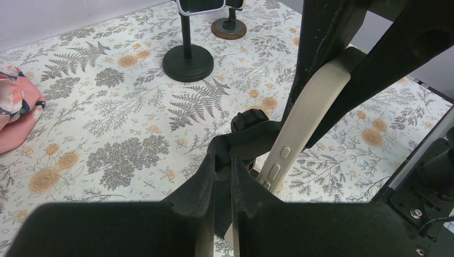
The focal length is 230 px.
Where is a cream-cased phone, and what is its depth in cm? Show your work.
Location: (326, 83)
Edges: (293, 106), (318, 123)
Span in the image = sqrt((318 - 293)**2 + (123 - 106)**2) = 30 px
Physical span ~ 1.2 cm
Depth = focal length * physical span / span in the image = 230 * 1.2 / 30 = 9.2 cm
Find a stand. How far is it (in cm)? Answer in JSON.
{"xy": [229, 29], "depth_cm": 59.4}
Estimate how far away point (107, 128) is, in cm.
40.5
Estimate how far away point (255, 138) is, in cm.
15.5
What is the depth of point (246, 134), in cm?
15.8
